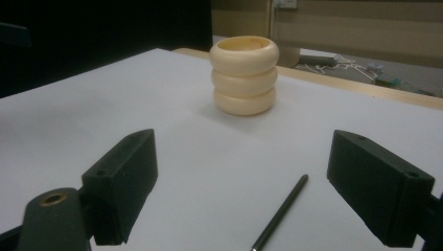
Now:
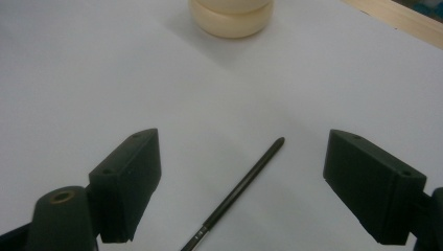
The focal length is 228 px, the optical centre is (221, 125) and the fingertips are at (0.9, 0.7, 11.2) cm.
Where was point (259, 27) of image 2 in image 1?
[268, 105]
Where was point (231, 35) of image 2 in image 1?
[247, 112]
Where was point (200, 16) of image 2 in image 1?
[221, 102]
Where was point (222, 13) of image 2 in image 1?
[238, 97]
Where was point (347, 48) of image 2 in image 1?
[341, 112]
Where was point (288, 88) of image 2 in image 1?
[302, 141]
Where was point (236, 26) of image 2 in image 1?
[250, 105]
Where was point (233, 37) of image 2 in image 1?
[249, 114]
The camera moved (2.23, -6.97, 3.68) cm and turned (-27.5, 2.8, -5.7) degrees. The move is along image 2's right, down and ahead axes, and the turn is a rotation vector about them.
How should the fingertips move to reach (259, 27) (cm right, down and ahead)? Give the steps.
Same point in image 1: (268, 105)
Lens distortion: small
With the camera's turn undone = (268, 105) rotated by (27.5, -2.8, 5.7) degrees = (272, -14)
Parallax in y = -14 - 27 = -41 px
Pixels from centre = -14 - 125 = -139 px
Depth = (focal length × move down - pixels from centre × move ahead) / parallax = (228 × (-6.97) - (-139) × 3.68) / (-41) = (-1589.16 - (-511.52)) / (-41) = -1077.64 / (-41) = 26.3 cm
Right of the camera = (x - centre x) × depth / focal length = (259 - 221) × 26.3 / 228 = 4.4 cm
Down from the camera = (y - centre y) × depth / focal length = (27 - 125) × 26.3 / 228 = -11.3 cm
Offset = (right, down, depth) - fingertips = (4.4, -11.3, 26.3) - (0.9, 0.7, 11.2) = (3.5, -12.0, 15.1) cm
Between the fingers? no
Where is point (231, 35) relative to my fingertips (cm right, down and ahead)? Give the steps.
Same point in image 1: (247, 112)
Lens distortion: small
With the camera's turn undone = (247, 112) rotated by (27.5, -2.8, 5.7) degrees = (246, -7)
Parallax in y = -7 - 35 = -42 px
Pixels from centre = -7 - 125 = -132 px
Depth = (focal length × move down - pixels from centre × move ahead) / parallax = (228 × (-6.97) - (-132) × 3.68) / (-42) = (-1589.16 - (-485.76)) / (-42) = -1103.4 / (-42) = 26.3 cm
Right of the camera = (x - centre x) × depth / focal length = (231 - 221) × 26.3 / 228 = 1.2 cm
Down from the camera = (y - centre y) × depth / focal length = (35 - 125) × 26.3 / 228 = -10.4 cm
Offset = (right, down, depth) - fingertips = (1.2, -10.4, 26.3) - (0.9, 0.7, 11.2) = (0.3, -11.1, 15.1) cm
Between the fingers? no
